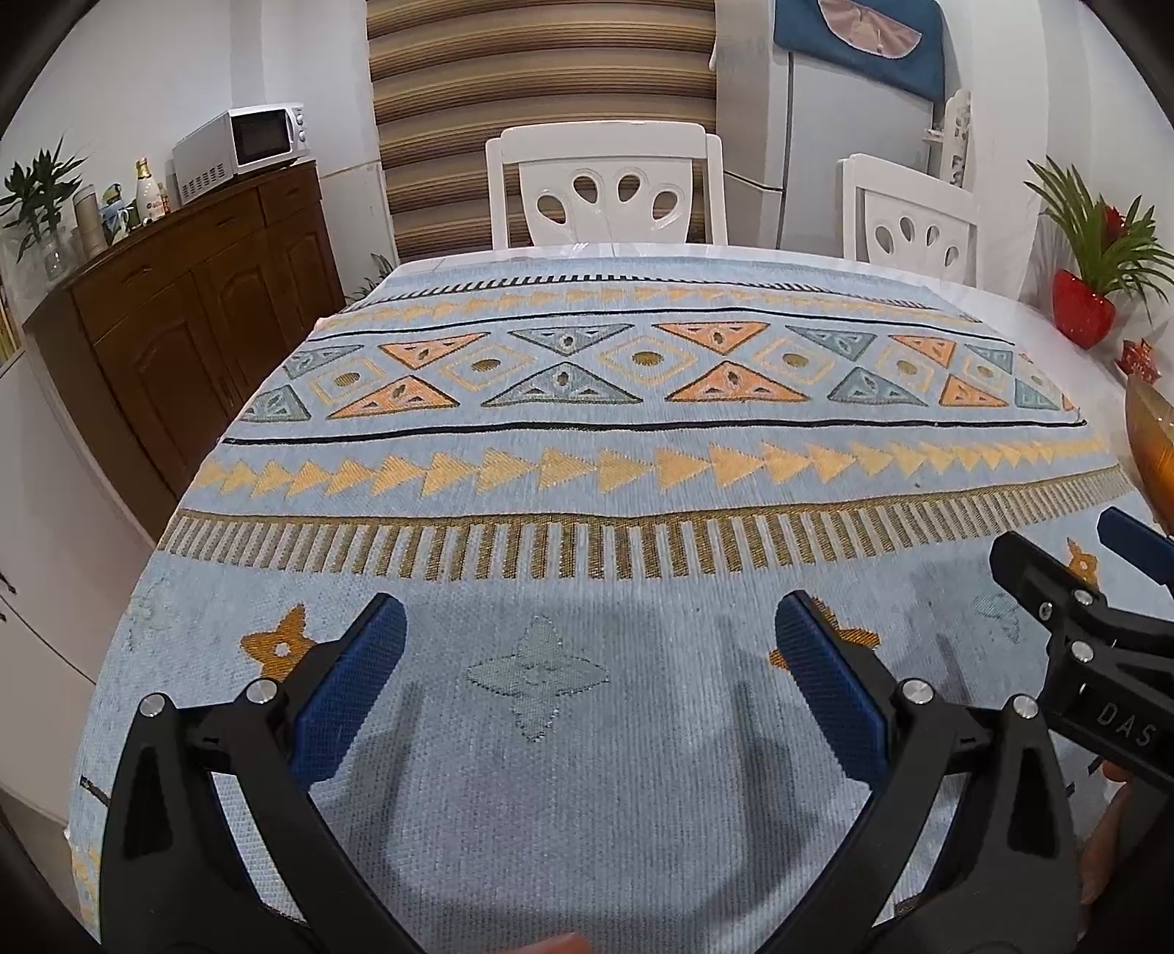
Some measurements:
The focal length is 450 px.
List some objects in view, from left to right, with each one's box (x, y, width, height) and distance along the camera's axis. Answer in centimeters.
1. patterned blue tablecloth: [70, 258, 1098, 696]; 19.7 cm
2. white chair: [486, 120, 242, 130]; 63.6 cm
3. white chair: [839, 154, 140, 131]; 56.5 cm

